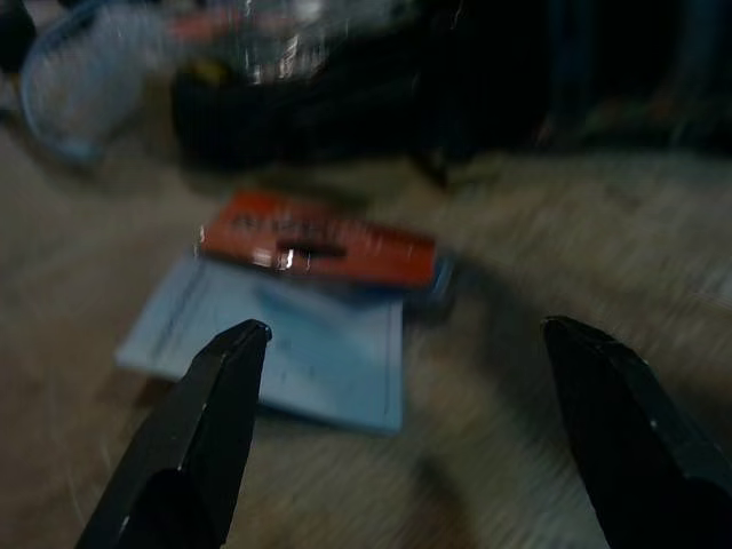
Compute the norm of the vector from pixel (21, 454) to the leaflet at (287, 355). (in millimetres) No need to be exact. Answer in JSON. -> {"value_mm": 74}
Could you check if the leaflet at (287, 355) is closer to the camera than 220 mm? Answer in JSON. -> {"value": true}
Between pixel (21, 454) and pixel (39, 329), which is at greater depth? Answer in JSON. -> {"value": "pixel (39, 329)"}
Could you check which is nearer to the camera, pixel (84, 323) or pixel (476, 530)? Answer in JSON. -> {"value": "pixel (476, 530)"}
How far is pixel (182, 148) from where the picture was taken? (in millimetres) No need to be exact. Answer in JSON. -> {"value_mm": 245}
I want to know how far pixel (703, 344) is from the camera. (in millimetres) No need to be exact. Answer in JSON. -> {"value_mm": 184}
